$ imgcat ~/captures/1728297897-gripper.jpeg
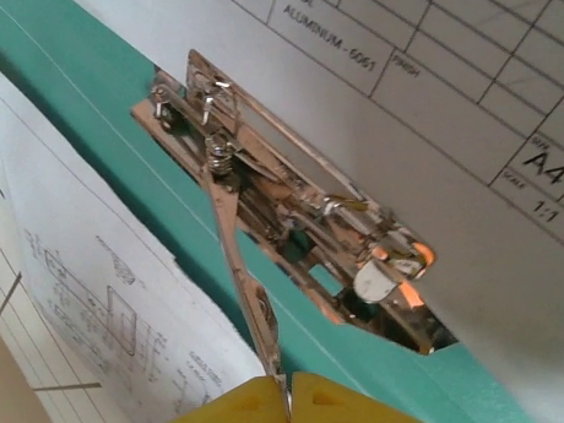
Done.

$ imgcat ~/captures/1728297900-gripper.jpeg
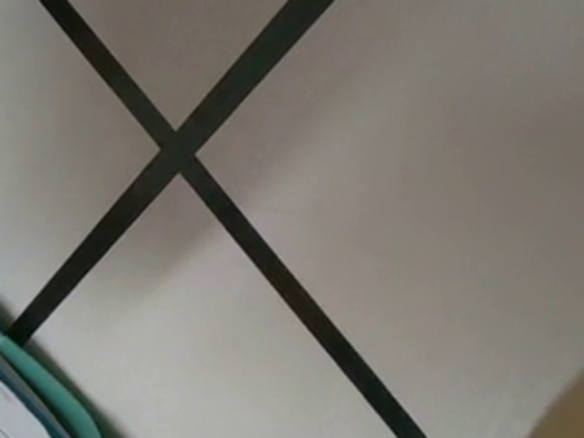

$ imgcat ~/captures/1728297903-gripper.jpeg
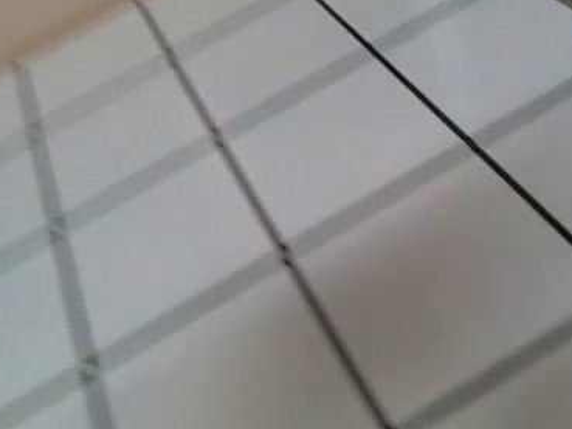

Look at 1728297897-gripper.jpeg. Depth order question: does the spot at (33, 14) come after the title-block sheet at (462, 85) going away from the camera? yep
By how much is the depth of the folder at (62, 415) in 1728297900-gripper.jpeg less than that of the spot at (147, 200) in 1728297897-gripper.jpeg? 3.4cm
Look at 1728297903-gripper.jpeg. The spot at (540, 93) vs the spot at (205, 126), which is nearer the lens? the spot at (540, 93)
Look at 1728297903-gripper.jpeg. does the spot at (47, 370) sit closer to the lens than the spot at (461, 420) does nope
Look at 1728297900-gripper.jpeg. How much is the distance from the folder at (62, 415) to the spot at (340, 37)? 8.6cm
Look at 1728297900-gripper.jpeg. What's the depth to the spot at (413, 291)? 9.2cm
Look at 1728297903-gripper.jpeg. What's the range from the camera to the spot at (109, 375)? 26.7cm
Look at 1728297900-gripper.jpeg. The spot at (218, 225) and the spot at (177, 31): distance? 2.6cm
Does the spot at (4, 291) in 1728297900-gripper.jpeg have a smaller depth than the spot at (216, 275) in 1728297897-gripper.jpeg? yep
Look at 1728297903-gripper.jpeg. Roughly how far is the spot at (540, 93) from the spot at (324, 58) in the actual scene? 12.8cm
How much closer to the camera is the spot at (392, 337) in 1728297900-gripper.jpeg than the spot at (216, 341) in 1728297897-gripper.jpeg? 7.8cm
